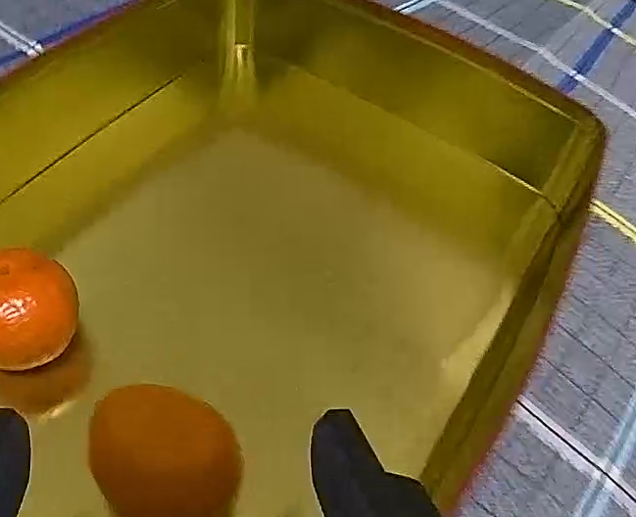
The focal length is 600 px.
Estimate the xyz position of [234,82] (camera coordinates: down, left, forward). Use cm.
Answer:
(-8.0, 3.5, 26.3)

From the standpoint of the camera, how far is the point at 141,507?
4.91 inches

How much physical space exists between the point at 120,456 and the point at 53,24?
0.830 feet

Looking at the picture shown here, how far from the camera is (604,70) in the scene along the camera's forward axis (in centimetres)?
34.1

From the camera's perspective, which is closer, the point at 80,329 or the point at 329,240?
the point at 80,329

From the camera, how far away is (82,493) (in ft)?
0.47

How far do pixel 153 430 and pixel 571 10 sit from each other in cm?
41.3

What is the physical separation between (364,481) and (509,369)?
8.4 cm

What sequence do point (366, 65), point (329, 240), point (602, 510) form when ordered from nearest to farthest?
point (602, 510)
point (329, 240)
point (366, 65)

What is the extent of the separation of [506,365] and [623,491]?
6.4cm

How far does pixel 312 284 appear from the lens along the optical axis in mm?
201

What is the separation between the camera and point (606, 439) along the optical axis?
182 mm

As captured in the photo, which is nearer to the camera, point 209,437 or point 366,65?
point 209,437

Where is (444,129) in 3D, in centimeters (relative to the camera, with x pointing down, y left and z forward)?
(-5.5, -5.6, 25.4)

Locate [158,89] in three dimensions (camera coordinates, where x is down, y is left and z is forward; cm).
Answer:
(-7.4, 6.8, 24.9)

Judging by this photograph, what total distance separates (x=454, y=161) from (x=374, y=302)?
0.08 m

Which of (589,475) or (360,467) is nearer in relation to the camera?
(360,467)

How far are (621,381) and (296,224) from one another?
0.440ft

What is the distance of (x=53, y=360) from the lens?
167mm

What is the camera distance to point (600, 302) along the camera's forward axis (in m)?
0.22

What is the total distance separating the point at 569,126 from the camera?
0.708ft

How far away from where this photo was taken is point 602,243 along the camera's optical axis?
23.9cm

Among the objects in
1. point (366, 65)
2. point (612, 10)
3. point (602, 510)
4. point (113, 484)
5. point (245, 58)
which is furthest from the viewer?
point (612, 10)
